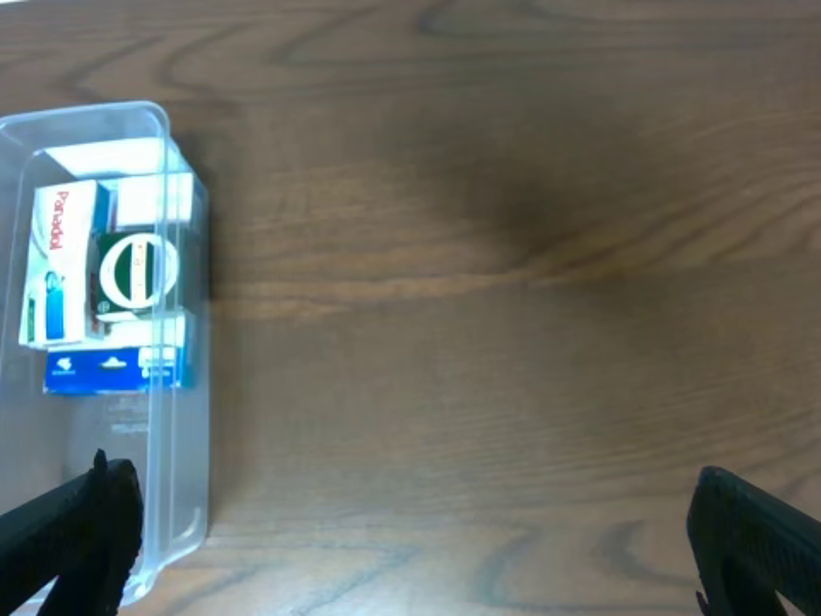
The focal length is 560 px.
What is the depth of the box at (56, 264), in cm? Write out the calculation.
Actual size ~ 5.1 cm
Edge pixels: (27, 263), (96, 266)
Size in the image = sqrt((96 - 27)**2 + (266 - 263)**2) = 69 px
Distance = focal length * actual size / size in the image = 560 * 5.1 / 69 = 41.4 cm
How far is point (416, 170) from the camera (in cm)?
46.7
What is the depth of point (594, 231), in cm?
44.6
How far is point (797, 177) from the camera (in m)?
0.450
